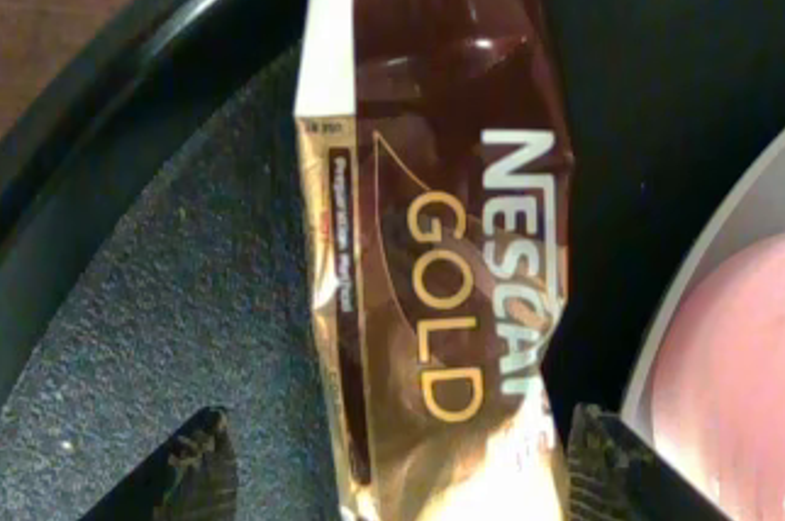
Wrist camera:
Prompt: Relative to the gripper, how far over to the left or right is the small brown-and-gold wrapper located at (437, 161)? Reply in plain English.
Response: For the fingers to line up with the small brown-and-gold wrapper, the hand should shift 0.5 cm right.

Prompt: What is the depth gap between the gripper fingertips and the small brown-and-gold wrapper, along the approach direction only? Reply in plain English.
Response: Projected onto the approach axis, the distance from the fingertips to the small brown-and-gold wrapper comes to 2.3 cm.

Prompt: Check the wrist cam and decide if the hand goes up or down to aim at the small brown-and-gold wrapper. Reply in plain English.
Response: From the wrist cam's viewpoint, getting the tool on the small brown-and-gold wrapper means going up.

